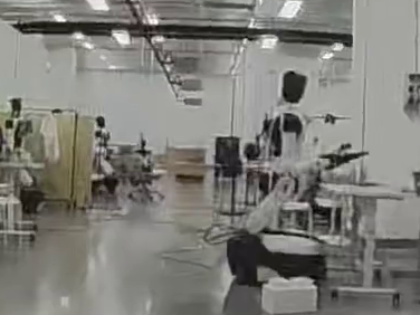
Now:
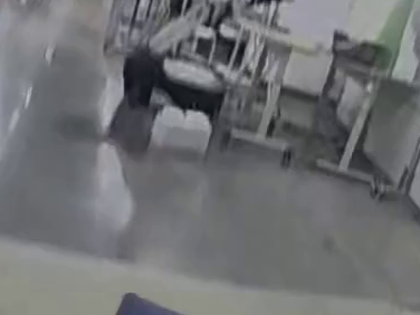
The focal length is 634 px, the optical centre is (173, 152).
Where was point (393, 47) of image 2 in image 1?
out of view
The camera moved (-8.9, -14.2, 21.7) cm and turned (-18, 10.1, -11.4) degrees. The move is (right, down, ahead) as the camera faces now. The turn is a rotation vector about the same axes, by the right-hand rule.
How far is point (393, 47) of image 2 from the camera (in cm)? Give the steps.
In image 1: out of view, so can't triangulate
Depth ≈ 392.3 cm
